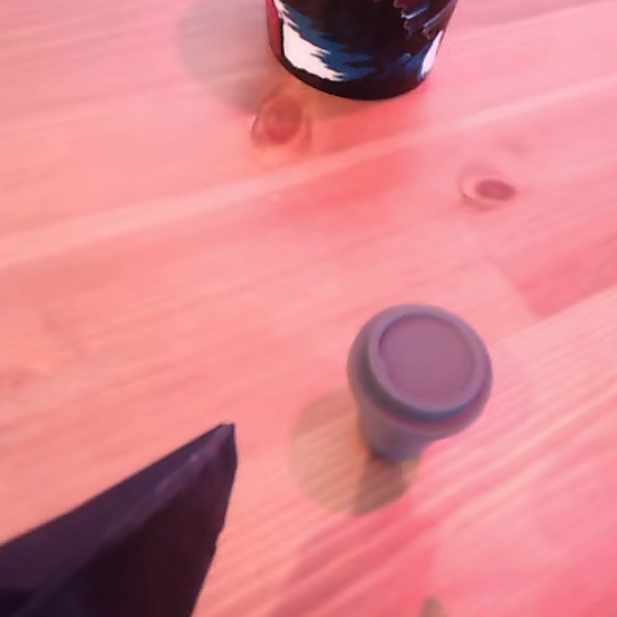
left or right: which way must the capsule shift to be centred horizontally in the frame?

left

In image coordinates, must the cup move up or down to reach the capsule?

down

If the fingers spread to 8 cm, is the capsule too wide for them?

No

